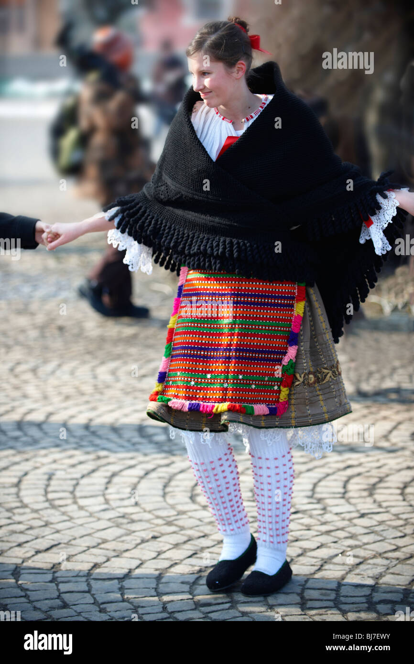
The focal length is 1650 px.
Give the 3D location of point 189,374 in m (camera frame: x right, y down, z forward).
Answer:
(-0.06, 0.15, 5.67)

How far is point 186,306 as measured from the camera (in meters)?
5.73

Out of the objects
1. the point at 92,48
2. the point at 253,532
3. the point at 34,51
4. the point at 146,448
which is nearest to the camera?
the point at 253,532

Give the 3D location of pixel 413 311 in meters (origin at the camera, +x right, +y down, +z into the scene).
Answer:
(1.88, -0.19, 14.97)

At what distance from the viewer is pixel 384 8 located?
55.4ft

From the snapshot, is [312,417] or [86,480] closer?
[312,417]

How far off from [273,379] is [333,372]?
0.93ft

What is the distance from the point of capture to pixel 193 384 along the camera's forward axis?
565 cm

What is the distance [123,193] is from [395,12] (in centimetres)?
340

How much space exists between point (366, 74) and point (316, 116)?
11797 millimetres

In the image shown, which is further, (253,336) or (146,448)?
(146,448)

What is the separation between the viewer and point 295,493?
7820mm

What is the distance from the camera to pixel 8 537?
689cm

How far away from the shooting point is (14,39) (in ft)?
202

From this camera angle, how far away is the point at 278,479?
5.83 metres

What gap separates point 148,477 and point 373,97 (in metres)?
10.6

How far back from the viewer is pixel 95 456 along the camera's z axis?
8812 mm

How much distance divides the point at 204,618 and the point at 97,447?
3.57 m

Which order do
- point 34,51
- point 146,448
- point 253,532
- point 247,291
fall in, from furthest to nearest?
1. point 34,51
2. point 146,448
3. point 253,532
4. point 247,291

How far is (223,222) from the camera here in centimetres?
555

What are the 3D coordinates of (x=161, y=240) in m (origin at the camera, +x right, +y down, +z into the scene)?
(-0.16, -0.31, 5.70)

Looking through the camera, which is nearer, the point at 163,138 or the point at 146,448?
the point at 146,448
